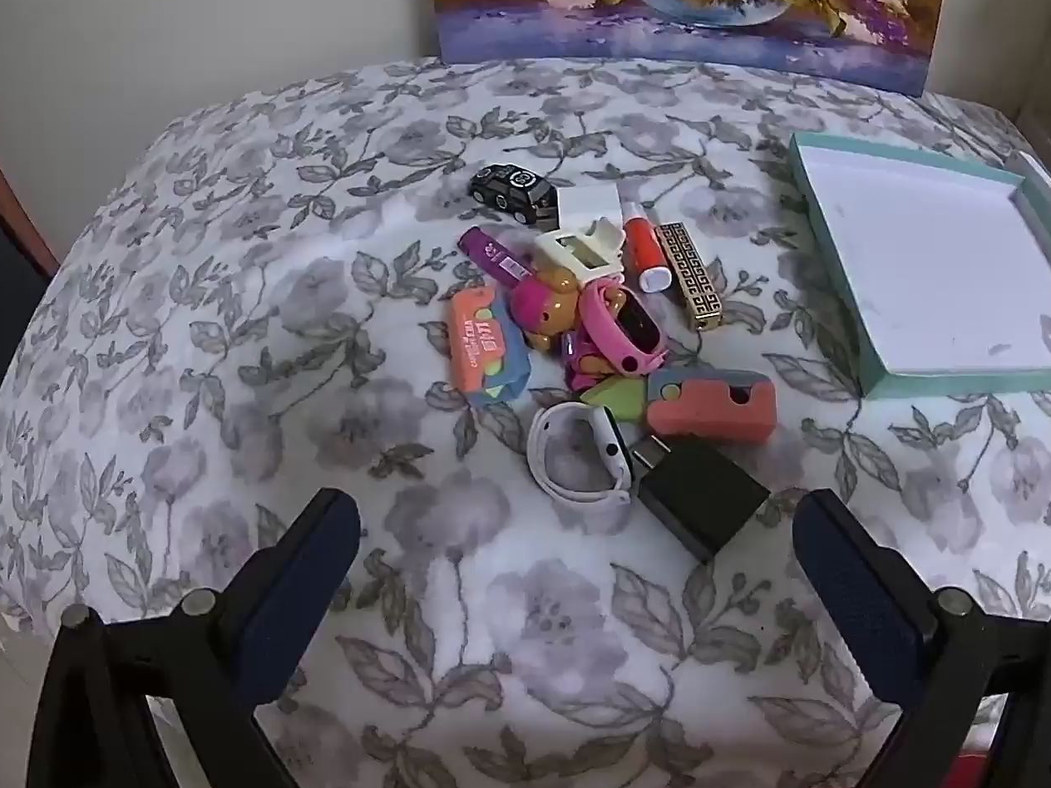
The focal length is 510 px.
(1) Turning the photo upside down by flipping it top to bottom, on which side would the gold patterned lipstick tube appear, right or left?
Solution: right
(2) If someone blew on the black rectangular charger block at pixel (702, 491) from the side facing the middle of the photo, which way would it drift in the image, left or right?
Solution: right
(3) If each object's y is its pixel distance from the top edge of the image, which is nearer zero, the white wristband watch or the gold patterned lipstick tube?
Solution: the gold patterned lipstick tube
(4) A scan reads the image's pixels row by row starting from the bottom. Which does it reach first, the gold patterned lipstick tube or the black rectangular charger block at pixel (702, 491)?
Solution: the black rectangular charger block
